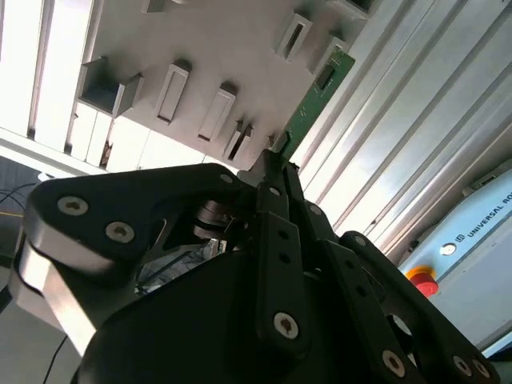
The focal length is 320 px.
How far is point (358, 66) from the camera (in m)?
0.295
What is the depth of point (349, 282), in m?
0.087
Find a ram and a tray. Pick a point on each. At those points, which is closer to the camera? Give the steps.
Ram: at (314, 99), depth ~ 15.8 cm
Tray: at (217, 48), depth ~ 28.5 cm
Depths: 15.8 < 28.5
Closer: ram
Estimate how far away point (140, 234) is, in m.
0.076
